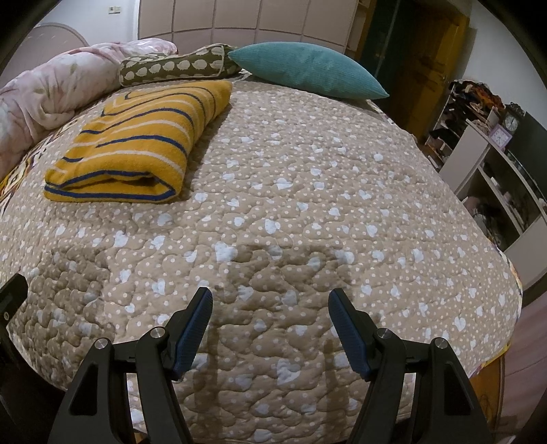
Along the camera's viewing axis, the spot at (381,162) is 0.267m out.
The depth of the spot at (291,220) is 0.183m.
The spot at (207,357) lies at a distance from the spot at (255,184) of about 0.162m.
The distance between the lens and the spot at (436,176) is 0.305m.
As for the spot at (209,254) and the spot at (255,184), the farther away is the spot at (255,184).
